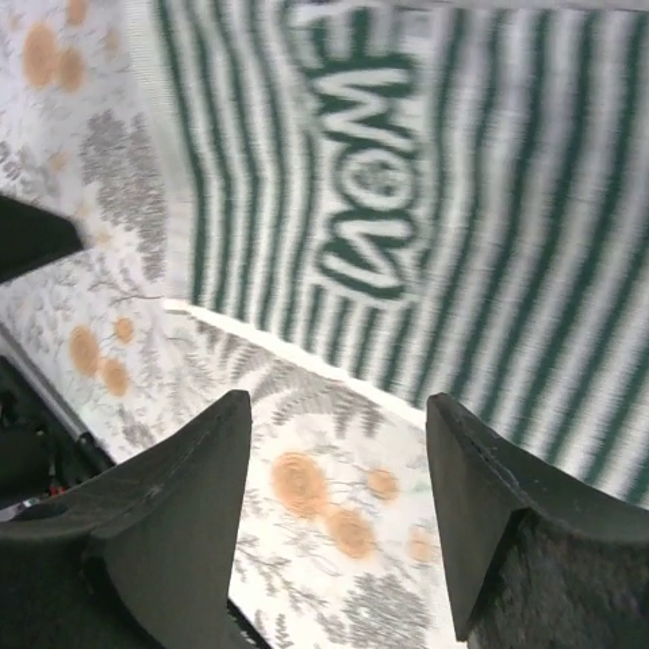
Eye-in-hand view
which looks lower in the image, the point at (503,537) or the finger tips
The point at (503,537).
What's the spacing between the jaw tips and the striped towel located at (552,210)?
127mm.
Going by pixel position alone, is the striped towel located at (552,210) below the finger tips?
No.
